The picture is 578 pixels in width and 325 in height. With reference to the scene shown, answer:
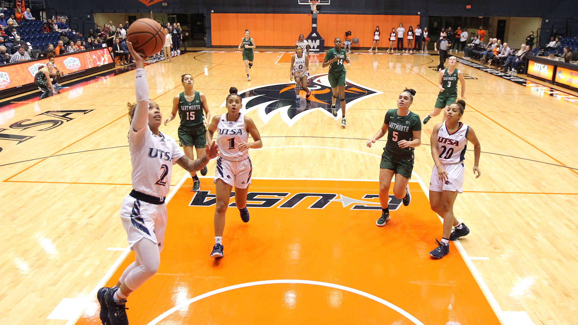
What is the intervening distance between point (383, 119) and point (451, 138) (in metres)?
6.73

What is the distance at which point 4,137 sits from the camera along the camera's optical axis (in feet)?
32.8

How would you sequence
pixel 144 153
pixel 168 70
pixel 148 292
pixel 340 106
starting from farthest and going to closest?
pixel 168 70
pixel 340 106
pixel 148 292
pixel 144 153

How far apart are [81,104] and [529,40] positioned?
22234 mm

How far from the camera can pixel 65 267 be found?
16.2 feet

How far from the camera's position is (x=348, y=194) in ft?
22.8

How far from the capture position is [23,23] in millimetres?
22078

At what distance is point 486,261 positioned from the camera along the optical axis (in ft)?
16.8

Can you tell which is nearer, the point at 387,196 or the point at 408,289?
the point at 408,289

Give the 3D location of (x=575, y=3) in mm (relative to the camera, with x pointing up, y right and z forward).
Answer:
(10582, 19071, 28453)

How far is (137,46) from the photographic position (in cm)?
352

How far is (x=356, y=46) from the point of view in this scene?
103 feet

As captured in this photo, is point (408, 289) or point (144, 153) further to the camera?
point (408, 289)

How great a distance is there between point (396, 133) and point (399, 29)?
2647cm

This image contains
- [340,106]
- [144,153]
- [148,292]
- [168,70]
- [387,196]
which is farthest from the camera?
[168,70]

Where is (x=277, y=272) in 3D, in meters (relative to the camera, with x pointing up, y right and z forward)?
(-1.23, -0.13, 4.80)

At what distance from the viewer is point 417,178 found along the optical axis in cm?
765

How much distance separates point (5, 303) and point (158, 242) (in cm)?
188

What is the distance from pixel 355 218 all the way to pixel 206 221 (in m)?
2.13

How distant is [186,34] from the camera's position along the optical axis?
1202 inches

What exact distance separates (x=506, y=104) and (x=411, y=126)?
10.1 meters

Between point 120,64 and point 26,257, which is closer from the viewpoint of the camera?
point 26,257

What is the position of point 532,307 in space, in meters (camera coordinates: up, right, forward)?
(-1.45, 2.44, 4.28)
